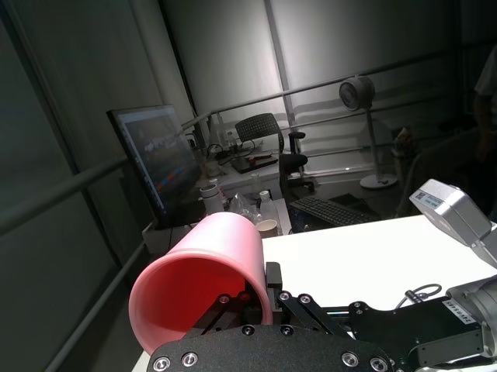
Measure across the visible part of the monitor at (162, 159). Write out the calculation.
Real span ≈ 35.7 cm
Opposite edges: (138, 108), (182, 199)
Apparent span = √((182 − 138)² + (199 − 108)²) = 101 px
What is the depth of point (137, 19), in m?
2.244
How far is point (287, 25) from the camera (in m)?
2.766
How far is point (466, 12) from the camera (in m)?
2.386
